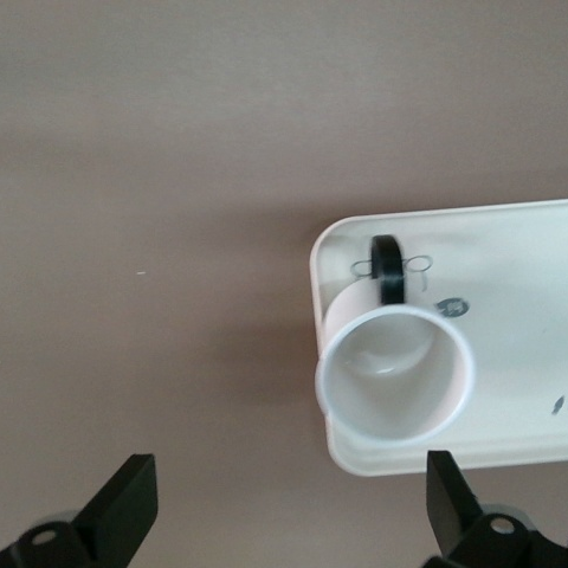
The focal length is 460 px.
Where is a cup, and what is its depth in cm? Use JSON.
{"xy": [397, 363], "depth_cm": 36.6}
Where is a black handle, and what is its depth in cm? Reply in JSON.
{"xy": [383, 249], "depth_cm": 27.9}
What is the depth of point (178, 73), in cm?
30.4
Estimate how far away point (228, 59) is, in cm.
30.2
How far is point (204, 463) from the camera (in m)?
0.392
